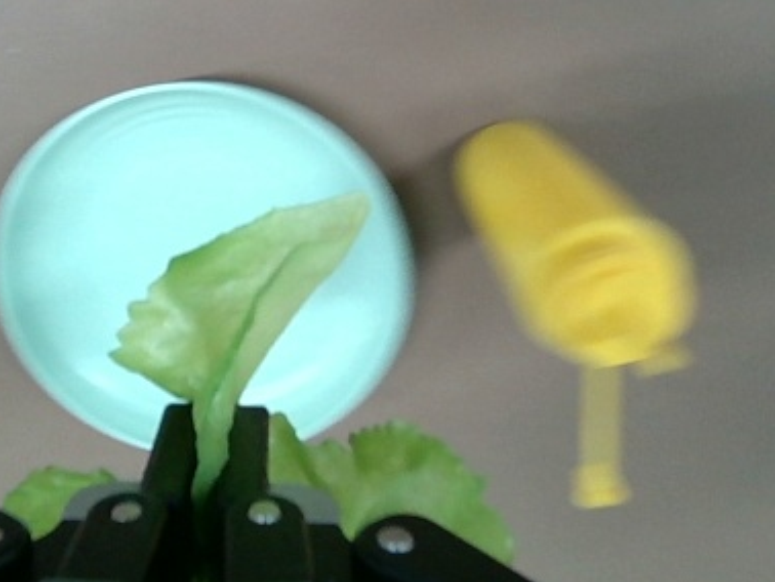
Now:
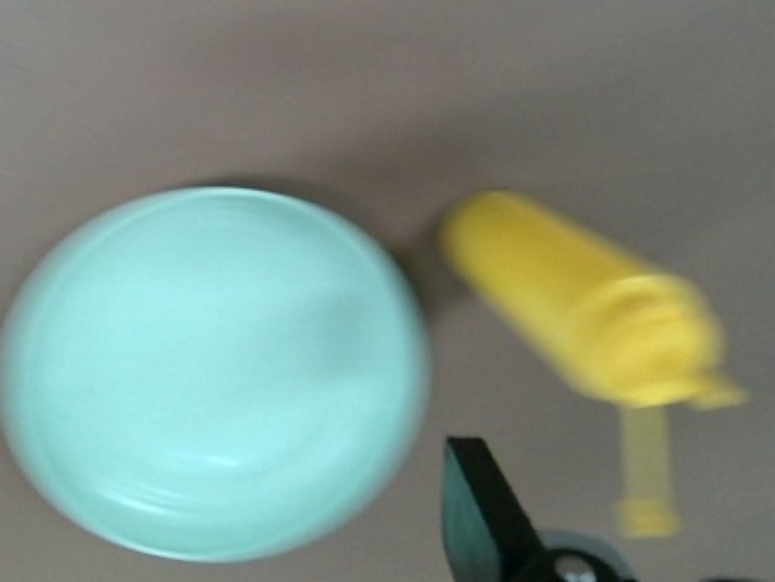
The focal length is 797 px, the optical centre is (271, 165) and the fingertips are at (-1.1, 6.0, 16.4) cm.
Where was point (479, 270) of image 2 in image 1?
[478, 205]
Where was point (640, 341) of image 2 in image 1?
[597, 290]
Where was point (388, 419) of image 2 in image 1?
[368, 349]
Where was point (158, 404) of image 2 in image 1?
[141, 295]
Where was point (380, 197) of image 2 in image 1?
[397, 117]
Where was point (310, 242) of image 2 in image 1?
[305, 153]
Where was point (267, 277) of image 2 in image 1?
[258, 181]
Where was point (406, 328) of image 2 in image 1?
[396, 258]
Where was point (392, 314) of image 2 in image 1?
[383, 240]
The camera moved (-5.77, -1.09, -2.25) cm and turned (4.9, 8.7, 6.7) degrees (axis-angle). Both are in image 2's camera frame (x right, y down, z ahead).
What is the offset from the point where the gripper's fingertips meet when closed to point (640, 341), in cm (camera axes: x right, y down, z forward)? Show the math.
Same point in image 1: (597, 290)
Lens distortion: small
With the camera's turn undone = (597, 290) rotated by (-4.9, -8.7, -6.7) degrees = (482, 322)
Shift in x = 482 - 640 = -158 px
Pixels from centre = 482 - 271 = 211 px
Depth = (focal length × move right - pixels from centre × move ahead) / shift = (797 × (-5.77) - 211 × (-2.25)) / (-158) = (-4598.69 - (-474.75)) / (-158) = -4123.94 / (-158) = 26.1 cm
Right of the camera = (x - centre x) × depth / focal length = (640 - 271) × 26.1 / 797 = 12.1 cm
Down from the camera = (y - centre y) × depth / focal length = (341 - 165) × 26.1 / 797 = 5.8 cm
From the fingertips = (right, down, depth) - fingertips = (12.1, 5.8, 26.1) - (-1.1, 6.0, 16.4) = (13.2, -0.2, 9.7) cm
Between the fingers? no
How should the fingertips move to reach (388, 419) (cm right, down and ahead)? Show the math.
Same point in image 1: (368, 349)
Lens distortion: small
With the camera's turn undone = (368, 349) rotated by (-4.9, -8.7, -6.7) degrees = (273, 415)
Shift in x = 273 - 388 = -115 px
Pixels from centre = 273 - 271 = 2 px
Depth = (focal length × move right - pixels from centre × move ahead) / shift = (797 × (-5.77) - 2 × (-2.25)) / (-115) = (-4598.69 - (-4.5)) / (-115) = -4594.19 / (-115) = 39.9 cm
Right of the camera = (x - centre x) × depth / focal length = (388 - 271) × 39.9 / 797 = 5.9 cm
Down from the camera = (y - centre y) × depth / focal length = (419 - 165) × 39.9 / 797 = 12.7 cm
From the fingertips = (right, down, depth) - fingertips = (5.9, 12.7, 39.9) - (-1.1, 6.0, 16.4) = (7.0, 6.7, 23.5) cm
Between the fingers? no
